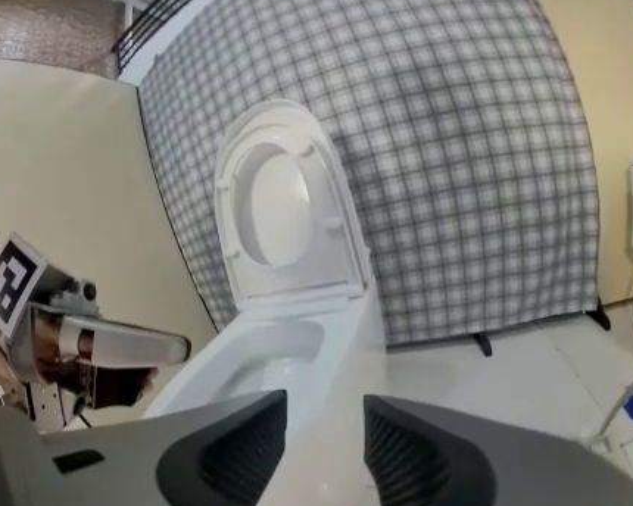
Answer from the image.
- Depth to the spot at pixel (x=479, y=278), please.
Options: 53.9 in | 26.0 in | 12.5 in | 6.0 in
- 26.0 in
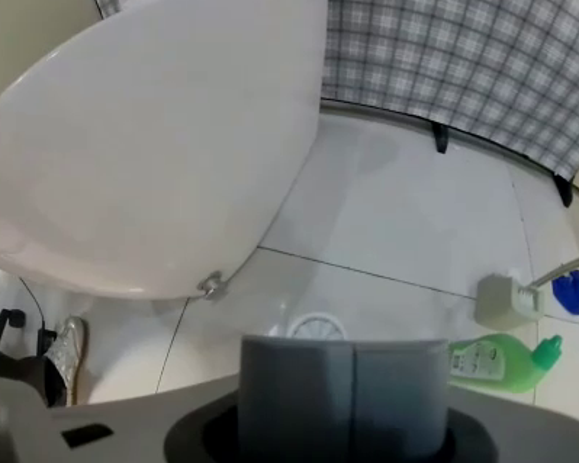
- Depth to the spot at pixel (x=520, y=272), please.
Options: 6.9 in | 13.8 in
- 13.8 in
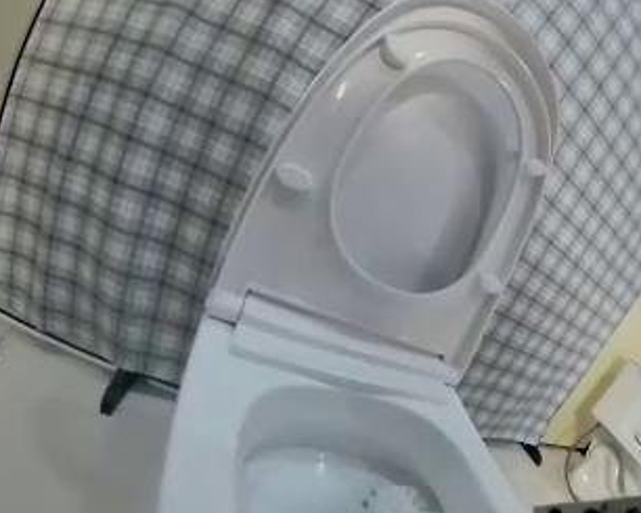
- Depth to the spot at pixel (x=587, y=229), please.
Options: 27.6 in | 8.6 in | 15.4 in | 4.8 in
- 27.6 in
